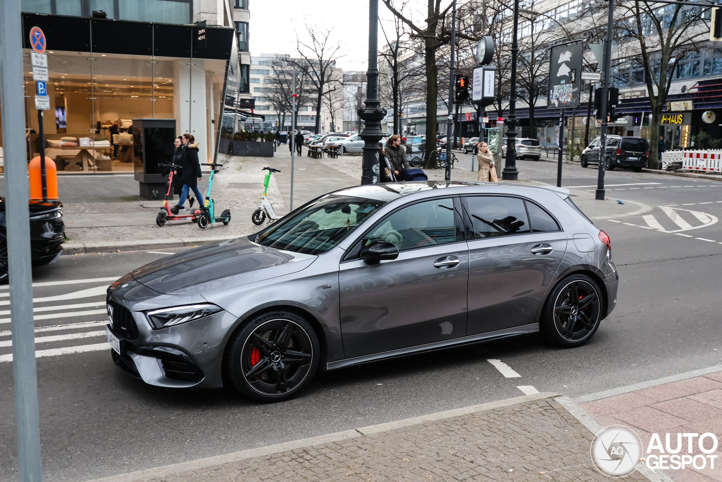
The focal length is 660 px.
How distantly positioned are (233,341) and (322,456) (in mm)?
1241

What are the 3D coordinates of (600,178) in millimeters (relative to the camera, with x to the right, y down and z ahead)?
(7314, -1907, 20109)

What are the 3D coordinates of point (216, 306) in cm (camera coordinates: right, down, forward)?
(-98, 44, 446)

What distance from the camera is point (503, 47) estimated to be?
166ft

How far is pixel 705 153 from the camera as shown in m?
32.3

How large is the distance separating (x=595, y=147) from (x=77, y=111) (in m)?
28.3

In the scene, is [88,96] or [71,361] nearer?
[71,361]

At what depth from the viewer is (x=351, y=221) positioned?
5305 millimetres

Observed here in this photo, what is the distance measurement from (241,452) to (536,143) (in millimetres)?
47607

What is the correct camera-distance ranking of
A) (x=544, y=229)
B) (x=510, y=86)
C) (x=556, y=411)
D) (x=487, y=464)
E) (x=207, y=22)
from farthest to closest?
1. (x=510, y=86)
2. (x=207, y=22)
3. (x=544, y=229)
4. (x=556, y=411)
5. (x=487, y=464)

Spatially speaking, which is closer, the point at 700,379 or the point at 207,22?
the point at 700,379

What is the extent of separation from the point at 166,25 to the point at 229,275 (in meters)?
21.9

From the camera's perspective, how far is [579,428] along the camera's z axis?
3943 mm

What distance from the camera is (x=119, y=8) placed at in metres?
24.1

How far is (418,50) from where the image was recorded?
42.7 m

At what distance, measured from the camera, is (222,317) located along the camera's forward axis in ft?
14.6

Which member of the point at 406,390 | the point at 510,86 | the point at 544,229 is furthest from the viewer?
the point at 510,86

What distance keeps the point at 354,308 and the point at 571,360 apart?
2.13 metres

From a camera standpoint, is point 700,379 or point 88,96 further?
point 88,96

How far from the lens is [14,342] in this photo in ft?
7.50

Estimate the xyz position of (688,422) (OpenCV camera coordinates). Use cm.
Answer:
(206, 114, 414)

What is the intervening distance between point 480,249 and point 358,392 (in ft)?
5.09

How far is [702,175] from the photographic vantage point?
31578 mm
